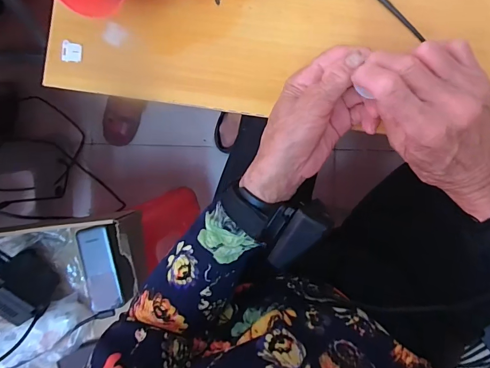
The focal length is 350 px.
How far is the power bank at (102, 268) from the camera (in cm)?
54.2
